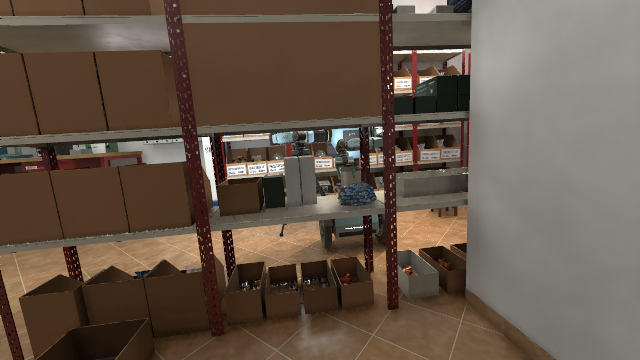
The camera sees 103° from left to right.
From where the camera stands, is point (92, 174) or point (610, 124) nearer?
point (610, 124)

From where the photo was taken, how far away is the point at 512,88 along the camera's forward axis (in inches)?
37.36

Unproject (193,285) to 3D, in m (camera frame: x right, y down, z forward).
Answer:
(-0.584, 0.487, 1.185)

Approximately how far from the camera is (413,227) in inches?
94.68

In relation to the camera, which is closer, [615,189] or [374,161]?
[615,189]

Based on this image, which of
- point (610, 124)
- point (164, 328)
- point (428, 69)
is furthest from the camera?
point (428, 69)

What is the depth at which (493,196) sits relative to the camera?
108.1 centimetres

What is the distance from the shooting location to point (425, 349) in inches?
40.77

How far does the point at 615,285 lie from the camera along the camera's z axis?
691 millimetres

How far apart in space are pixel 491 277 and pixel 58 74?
1936 mm

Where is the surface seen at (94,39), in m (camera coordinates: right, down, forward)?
(-0.989, -0.616, 1.126)

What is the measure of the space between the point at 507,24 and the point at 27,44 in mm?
1990

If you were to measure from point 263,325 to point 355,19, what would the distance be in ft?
4.729

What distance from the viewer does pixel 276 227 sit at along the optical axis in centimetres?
267.0

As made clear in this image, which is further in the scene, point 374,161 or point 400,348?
point 374,161

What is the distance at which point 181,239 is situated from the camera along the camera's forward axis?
98.34 inches

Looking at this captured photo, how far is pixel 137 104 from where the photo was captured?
3.341ft

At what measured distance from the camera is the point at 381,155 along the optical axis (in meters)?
3.023

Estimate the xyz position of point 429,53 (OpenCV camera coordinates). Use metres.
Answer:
(1.294, -1.495, 3.034)

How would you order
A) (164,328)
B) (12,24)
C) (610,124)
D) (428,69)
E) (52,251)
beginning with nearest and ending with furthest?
(610,124)
(12,24)
(164,328)
(52,251)
(428,69)

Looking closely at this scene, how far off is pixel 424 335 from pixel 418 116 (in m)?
0.961

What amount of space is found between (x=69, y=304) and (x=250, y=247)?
1.196 meters

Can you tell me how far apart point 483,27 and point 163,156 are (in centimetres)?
329.2
